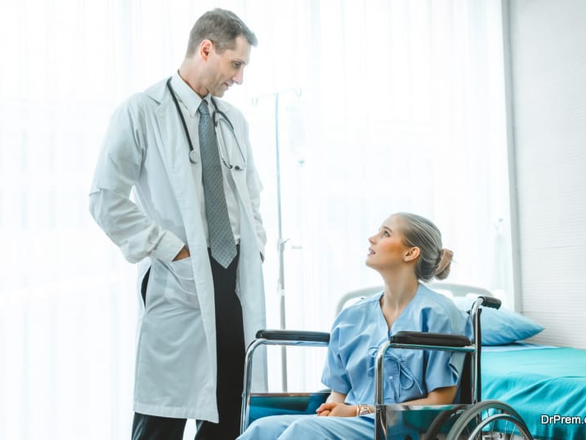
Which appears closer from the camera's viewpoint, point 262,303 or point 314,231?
point 262,303

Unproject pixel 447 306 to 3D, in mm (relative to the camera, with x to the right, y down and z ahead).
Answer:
(415, 234, 1838)

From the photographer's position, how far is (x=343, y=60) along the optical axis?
3517 mm

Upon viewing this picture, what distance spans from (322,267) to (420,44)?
1.39m

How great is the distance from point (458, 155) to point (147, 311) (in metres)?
2.48

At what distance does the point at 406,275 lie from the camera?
1.96 m

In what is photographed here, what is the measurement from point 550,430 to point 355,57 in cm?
211

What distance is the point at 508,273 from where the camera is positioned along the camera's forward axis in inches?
153

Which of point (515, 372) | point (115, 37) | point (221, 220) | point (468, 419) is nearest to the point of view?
point (468, 419)

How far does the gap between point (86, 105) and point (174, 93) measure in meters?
0.97

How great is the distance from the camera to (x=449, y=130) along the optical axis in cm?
383

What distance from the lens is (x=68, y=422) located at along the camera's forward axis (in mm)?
2708

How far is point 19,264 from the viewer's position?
2640 millimetres

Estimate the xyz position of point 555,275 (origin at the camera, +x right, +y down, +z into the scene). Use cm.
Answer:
(139, 29, 362)

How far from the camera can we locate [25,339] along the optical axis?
8.62ft

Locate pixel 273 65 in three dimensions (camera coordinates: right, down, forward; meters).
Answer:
(-0.09, -0.75, 3.31)

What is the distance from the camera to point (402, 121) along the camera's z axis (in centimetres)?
371

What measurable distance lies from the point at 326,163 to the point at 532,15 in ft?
4.84

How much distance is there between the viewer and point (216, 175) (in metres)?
1.96

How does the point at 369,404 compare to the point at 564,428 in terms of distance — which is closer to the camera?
the point at 369,404

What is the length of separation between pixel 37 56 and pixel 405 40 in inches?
76.6

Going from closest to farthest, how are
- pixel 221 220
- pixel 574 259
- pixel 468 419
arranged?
1. pixel 468 419
2. pixel 221 220
3. pixel 574 259

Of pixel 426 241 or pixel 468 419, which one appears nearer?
pixel 468 419
